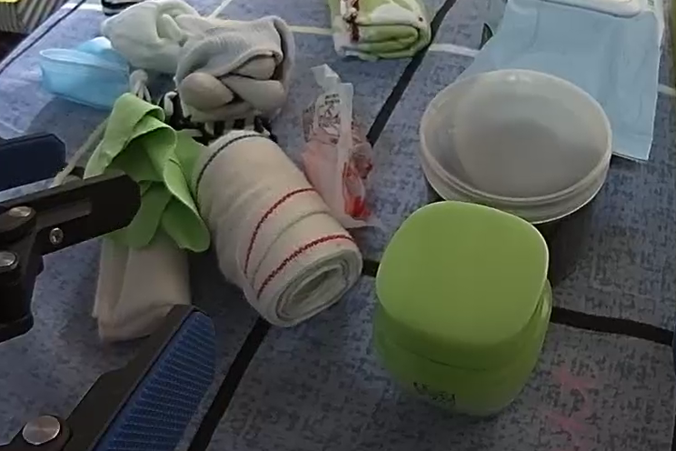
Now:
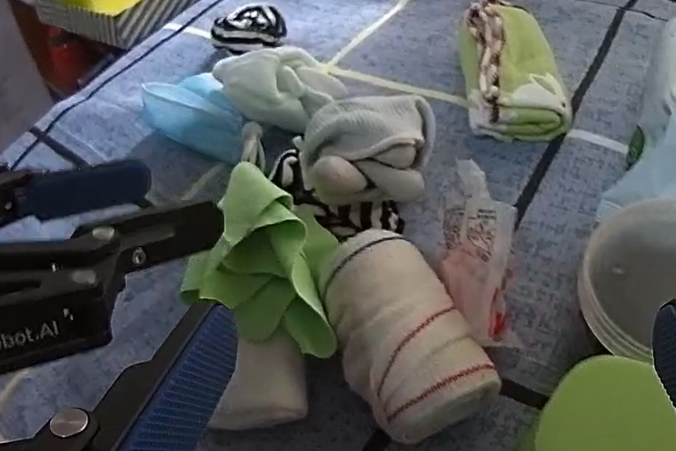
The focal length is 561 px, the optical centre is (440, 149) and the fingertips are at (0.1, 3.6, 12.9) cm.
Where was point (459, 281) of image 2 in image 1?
[316, 168]
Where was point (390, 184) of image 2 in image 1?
[254, 95]
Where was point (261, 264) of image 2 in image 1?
[139, 173]
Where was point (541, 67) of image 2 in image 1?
out of view
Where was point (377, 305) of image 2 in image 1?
[238, 190]
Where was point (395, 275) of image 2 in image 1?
[253, 163]
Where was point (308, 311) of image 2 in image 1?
[182, 208]
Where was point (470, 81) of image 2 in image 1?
[333, 10]
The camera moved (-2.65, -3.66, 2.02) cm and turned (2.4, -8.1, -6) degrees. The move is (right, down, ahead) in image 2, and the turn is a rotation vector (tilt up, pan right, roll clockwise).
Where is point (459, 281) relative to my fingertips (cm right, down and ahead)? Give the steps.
In image 1: (316, 168)
Lens distortion: small
Corrected for the turn = (316, 168) rotated by (-2.4, 8.1, 6) degrees = (394, 182)
Parallax in y = 182 − 281 = -99 px
Pixels from centre = 182 − 149 = 33 px
Depth = (focal length × move down − pixels from centre × move ahead) / parallax = (561 × (-3.66) − 33 × 2.02) / (-99) = (-2053.26 − 66.66) / (-99) = -2119.92 / (-99) = 21.4 cm
Right of the camera ≈ 0.7 cm
Down from the camera ≈ 5.2 cm
From the fingertips = (right, down, depth) − fingertips = (0.7, 5.2, 21.4) − (0.1, 3.6, 12.9) = (0.6, 1.6, 8.5) cm
If I closed now, would that point be between the fingertips? no
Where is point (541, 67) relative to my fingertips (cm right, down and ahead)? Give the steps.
In image 1: out of view, so can't triangulate
Depth by eye ≈ 32.1 cm
Right of the camera ≈ 5.9 cm
Down from the camera ≈ -4.8 cm
From the fingertips = (right, down, depth) − fingertips = (5.9, -4.8, 32.1) − (0.1, 3.6, 12.9) = (5.8, -8.4, 19.2) cm
If I closed now, would that point be between the fingertips? no
